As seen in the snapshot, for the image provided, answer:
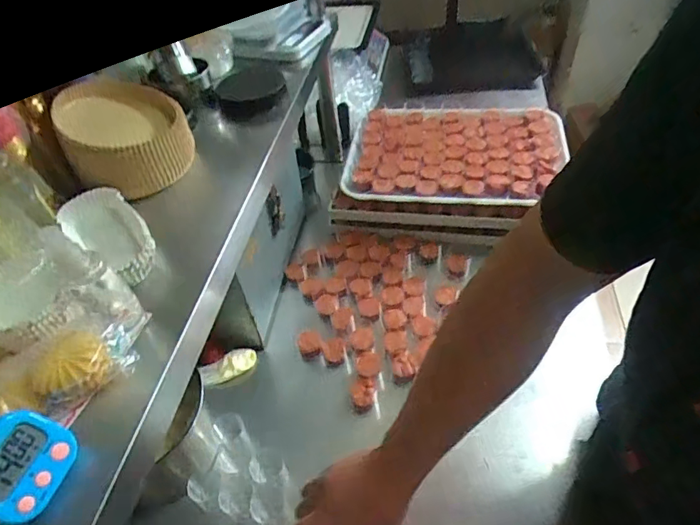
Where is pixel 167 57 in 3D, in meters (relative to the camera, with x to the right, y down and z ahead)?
(-0.272, -0.306, 0.694)

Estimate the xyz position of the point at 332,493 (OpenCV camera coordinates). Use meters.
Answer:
(-0.019, 0.247, 0.496)

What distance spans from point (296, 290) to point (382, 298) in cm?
16.0

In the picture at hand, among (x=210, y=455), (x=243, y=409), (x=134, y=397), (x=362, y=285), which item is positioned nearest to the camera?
(x=134, y=397)

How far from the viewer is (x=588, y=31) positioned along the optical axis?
2011 millimetres

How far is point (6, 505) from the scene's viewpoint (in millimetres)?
310

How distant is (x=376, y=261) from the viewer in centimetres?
87.2

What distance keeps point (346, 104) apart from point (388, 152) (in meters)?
0.300

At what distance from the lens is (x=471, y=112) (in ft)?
3.271

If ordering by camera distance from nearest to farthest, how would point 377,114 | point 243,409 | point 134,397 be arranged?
1. point 134,397
2. point 243,409
3. point 377,114

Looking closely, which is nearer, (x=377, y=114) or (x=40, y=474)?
(x=40, y=474)

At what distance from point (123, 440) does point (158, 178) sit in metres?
0.311

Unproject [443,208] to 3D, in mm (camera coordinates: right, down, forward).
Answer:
(170, -99, 856)

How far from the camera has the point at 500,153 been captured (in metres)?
0.911

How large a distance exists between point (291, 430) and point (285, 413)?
2.8 cm

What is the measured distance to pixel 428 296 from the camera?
2.618ft

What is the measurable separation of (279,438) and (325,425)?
75 millimetres

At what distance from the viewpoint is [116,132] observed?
611mm

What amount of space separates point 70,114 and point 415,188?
55.5cm

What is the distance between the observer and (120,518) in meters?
0.597

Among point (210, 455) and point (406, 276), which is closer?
point (210, 455)

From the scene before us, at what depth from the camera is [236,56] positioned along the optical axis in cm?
84.4
